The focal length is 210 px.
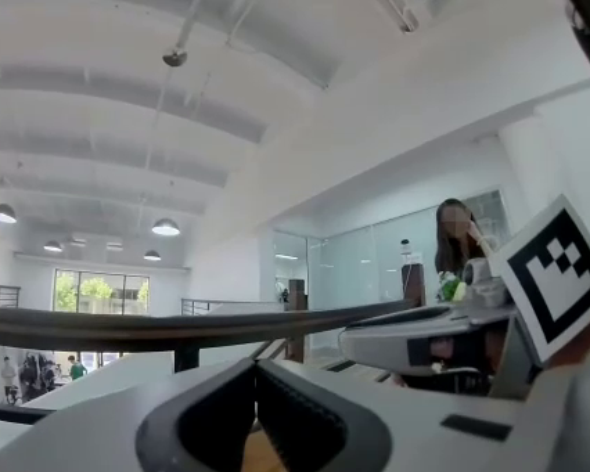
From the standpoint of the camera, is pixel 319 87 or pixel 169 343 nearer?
pixel 169 343

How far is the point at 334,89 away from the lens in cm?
227.7

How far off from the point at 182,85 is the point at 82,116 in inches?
65.93

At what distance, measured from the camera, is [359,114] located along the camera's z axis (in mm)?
2002

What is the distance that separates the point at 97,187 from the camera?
3.279m

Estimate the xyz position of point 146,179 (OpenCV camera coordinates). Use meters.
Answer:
(-2.912, -1.234, 3.495)

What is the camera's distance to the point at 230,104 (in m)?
2.662

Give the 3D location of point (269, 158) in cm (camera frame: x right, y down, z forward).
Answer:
(-36.0, -118.8, 312.1)

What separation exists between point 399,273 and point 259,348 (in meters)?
2.529

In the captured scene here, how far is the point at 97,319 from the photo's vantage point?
264mm

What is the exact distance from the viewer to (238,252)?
150.40 inches

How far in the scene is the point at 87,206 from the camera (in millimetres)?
3475

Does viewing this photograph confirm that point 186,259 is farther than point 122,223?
Yes

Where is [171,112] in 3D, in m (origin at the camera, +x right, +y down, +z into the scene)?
(-1.624, -1.785, 2.400)

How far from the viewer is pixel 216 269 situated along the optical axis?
439.9 cm

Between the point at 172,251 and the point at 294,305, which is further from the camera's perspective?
the point at 172,251

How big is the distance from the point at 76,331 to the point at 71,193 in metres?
5.113

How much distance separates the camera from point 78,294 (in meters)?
3.441

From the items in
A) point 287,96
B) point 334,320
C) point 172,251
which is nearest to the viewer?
point 334,320

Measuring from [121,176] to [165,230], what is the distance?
164.3 centimetres

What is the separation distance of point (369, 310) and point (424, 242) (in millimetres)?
2811

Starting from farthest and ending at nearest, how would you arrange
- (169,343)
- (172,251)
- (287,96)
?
(172,251) → (287,96) → (169,343)

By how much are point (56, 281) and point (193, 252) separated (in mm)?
4002
